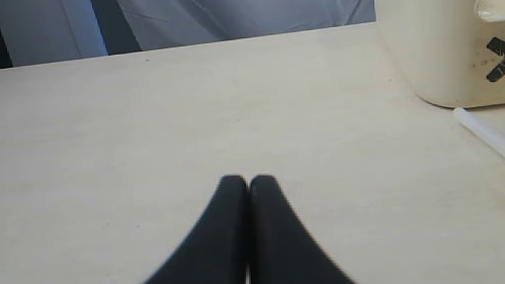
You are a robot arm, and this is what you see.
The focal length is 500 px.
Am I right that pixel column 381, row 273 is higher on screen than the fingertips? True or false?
false
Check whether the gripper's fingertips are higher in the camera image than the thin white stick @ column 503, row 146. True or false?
false
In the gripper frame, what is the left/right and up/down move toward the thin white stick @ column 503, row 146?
right: 21.1 cm, down: 12.6 cm
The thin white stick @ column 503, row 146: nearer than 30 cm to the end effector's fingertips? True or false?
false
